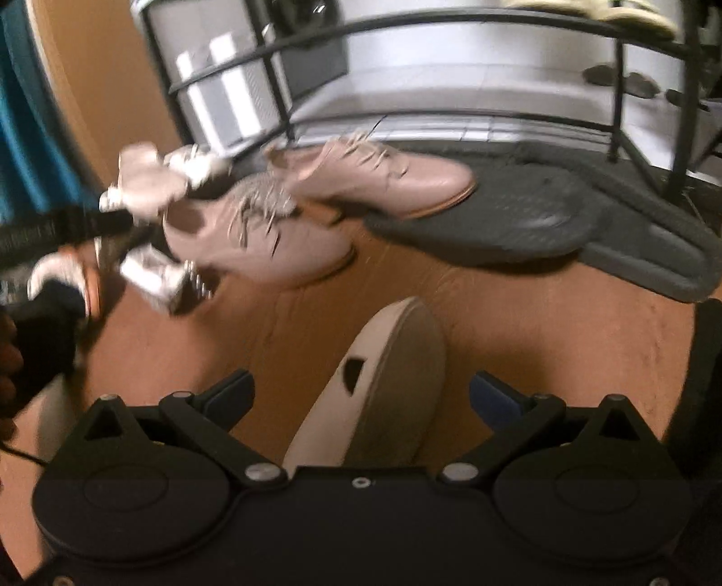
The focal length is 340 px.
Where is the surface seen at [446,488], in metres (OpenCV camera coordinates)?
(0.015, 0.034, 0.052)

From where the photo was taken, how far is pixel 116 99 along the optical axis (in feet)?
1.935

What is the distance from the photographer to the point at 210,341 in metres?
0.351

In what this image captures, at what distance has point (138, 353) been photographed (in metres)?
0.360

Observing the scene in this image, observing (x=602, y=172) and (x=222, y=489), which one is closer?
(x=222, y=489)

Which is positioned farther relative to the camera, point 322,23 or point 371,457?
point 322,23

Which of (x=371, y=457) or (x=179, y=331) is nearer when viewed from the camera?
(x=371, y=457)

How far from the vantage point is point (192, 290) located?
39.1cm

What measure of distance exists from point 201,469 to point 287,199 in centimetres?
40.8

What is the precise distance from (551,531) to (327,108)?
1182 millimetres

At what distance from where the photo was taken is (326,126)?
0.773 m

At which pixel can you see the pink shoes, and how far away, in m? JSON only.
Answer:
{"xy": [271, 244], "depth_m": 0.361}

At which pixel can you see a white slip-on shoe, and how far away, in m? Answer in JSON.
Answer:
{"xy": [379, 388], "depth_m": 0.180}

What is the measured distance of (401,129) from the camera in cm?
67.9

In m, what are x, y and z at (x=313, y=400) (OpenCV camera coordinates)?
(-0.042, 0.088, 0.278)

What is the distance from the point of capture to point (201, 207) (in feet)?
1.284

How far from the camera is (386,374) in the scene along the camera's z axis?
18.6 centimetres

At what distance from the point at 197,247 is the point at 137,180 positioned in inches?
5.76

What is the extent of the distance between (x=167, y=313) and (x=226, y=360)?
0.125 meters
